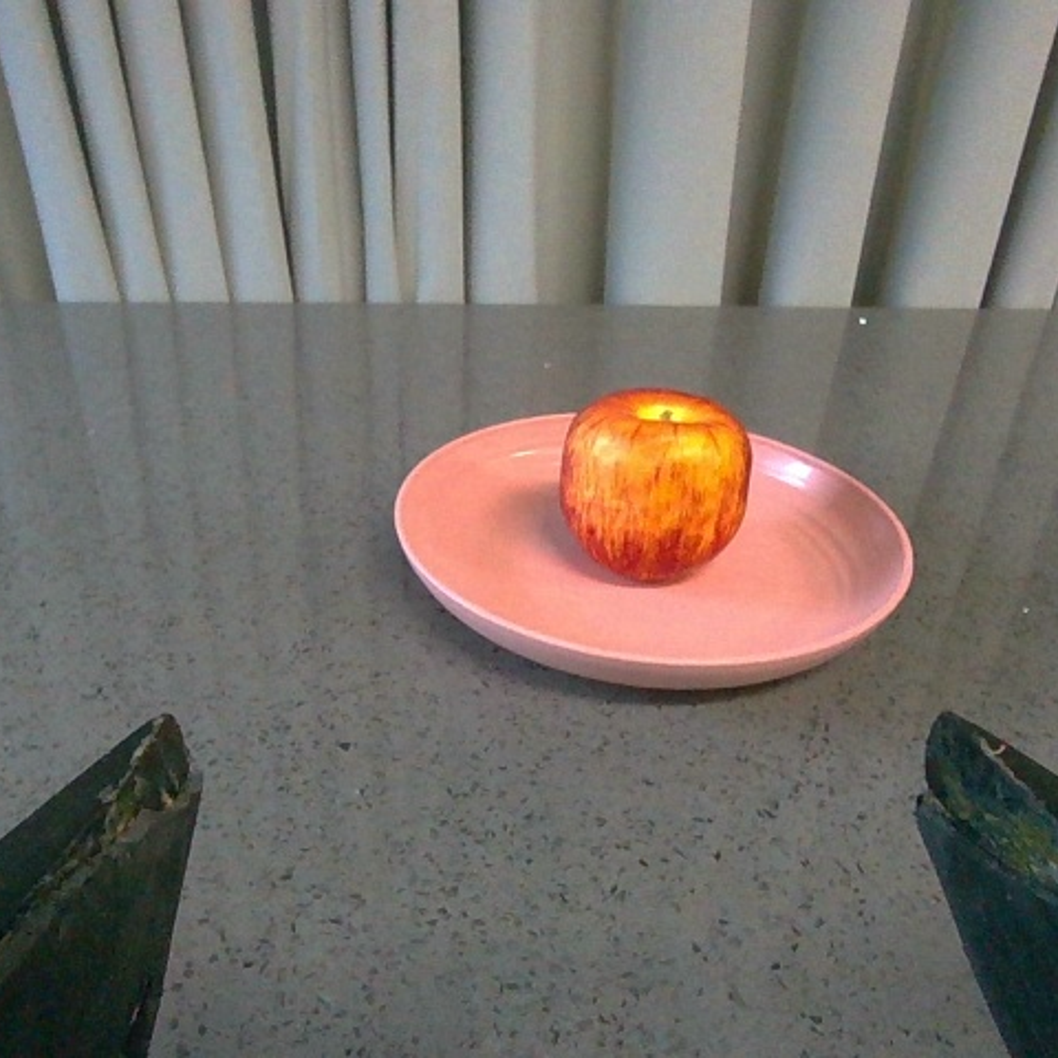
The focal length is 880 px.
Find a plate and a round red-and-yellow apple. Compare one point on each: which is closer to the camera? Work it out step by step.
Plate: pixel (812, 571), depth ≈ 33.2 cm
Round red-and-yellow apple: pixel (655, 461), depth ≈ 29.2 cm
Comparison: 29.2 < 33.2
Closer to the camera: round red-and-yellow apple
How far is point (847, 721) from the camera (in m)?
0.273
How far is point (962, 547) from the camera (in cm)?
37.3
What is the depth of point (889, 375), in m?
0.572
